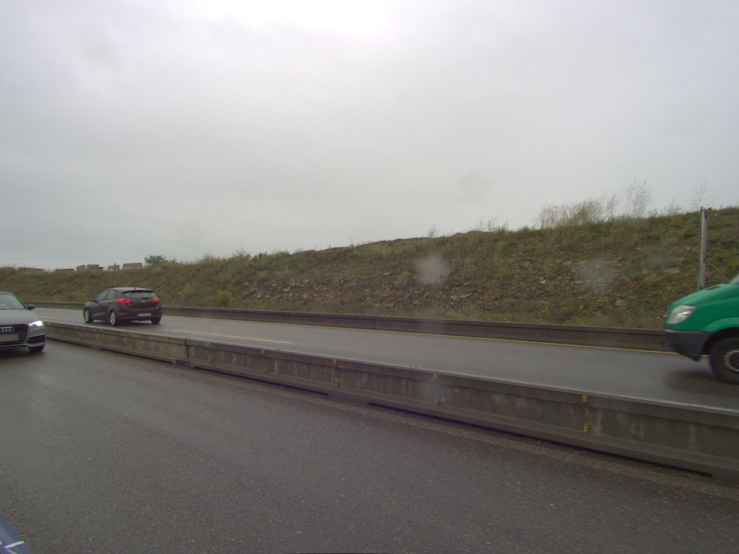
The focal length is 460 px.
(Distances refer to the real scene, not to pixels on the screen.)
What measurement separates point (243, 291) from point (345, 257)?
7.96m

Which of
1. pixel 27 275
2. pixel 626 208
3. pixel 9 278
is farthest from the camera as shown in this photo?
pixel 27 275

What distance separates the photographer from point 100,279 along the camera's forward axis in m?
49.7

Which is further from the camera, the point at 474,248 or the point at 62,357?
the point at 474,248

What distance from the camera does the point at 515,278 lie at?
2121 cm

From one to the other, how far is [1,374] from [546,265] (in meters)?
20.0

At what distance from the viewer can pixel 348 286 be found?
87.6 feet

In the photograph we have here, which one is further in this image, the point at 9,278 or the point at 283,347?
the point at 9,278

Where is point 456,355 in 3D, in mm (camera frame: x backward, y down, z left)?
(-9748, 1598, -1796)

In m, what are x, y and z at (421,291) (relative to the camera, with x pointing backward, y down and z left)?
(-23.44, 0.71, -2.58)

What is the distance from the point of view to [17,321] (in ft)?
32.9

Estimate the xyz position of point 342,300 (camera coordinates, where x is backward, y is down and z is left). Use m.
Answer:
(-25.16, 1.25, 1.53)

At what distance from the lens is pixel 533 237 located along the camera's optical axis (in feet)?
81.3

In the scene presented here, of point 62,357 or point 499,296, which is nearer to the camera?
point 62,357

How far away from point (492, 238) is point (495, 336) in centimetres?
1439

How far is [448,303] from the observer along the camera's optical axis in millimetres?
21368

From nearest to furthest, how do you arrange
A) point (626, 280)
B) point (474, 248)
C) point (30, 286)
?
point (626, 280), point (474, 248), point (30, 286)

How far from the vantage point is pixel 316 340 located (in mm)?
12894

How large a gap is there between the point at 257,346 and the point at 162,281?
34431 millimetres

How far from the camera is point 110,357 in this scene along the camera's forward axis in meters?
9.71

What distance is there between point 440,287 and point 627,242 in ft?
26.7

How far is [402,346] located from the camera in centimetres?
1118

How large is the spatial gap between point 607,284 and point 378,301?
10215mm
